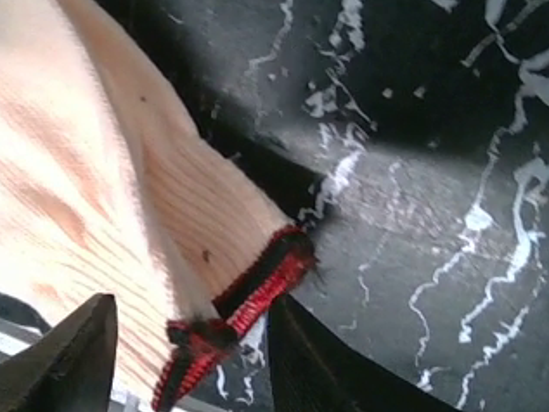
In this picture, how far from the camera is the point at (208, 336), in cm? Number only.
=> 18.4
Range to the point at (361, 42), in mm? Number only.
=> 182
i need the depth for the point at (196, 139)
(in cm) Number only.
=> 19.2
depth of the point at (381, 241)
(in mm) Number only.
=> 203
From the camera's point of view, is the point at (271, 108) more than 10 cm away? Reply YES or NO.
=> YES.
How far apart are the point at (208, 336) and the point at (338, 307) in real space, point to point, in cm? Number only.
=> 4.9
